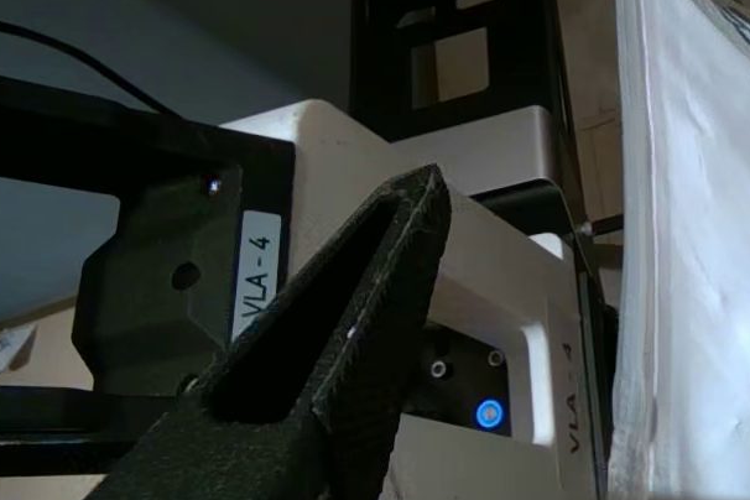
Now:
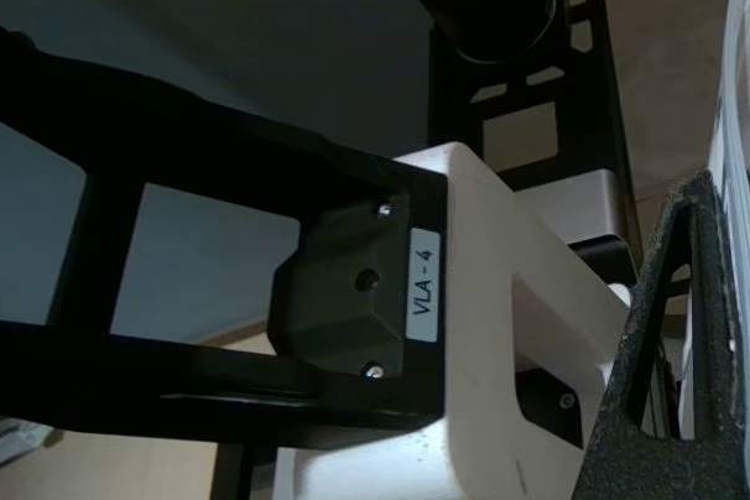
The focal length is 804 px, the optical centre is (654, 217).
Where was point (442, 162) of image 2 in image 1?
[290, 127]
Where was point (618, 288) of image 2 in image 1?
[544, 239]
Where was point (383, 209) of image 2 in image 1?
[213, 186]
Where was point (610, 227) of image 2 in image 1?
[542, 170]
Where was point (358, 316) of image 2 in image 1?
[173, 320]
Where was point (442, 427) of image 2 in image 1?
hidden
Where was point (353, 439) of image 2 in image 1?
hidden
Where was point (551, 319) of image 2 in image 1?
[453, 289]
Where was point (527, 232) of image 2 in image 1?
hidden
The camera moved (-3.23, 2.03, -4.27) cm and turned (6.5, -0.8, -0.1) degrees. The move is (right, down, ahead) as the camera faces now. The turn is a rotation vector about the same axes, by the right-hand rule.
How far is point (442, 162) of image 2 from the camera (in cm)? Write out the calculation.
Same point in image 1: (290, 127)
Lens distortion: small
Corrected for the turn = (290, 127) rotated by (-6.5, 0.8, 0.1) degrees = (306, 218)
Parallax in x = 306 - 442 = -136 px
Pixels from centre = 306 - 654 = -348 px
Depth = (focal length · move right - pixels from centre · move ahead) / parallax = (804 · (-3.23) - (-348) · (-4.27)) / (-136) = (-2596.92 - 1485.96) / (-136) = -4082.88 / (-136) = 30.0 cm
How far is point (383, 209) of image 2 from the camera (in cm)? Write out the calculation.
Same point in image 1: (213, 186)
Lens distortion: small
Corrected for the turn = (213, 186) rotated by (-6.5, 0.8, 0.1) degrees = (227, 276)
Parallax in x = 227 - 383 = -156 px
Pixels from centre = 227 - 654 = -427 px
Depth = (focal length · move right - pixels from centre · move ahead) / parallax = (804 · (-3.23) - (-427) · (-4.27)) / (-156) = (-2596.92 - 1823.29) / (-156) = -4420.21 / (-156) = 28.3 cm
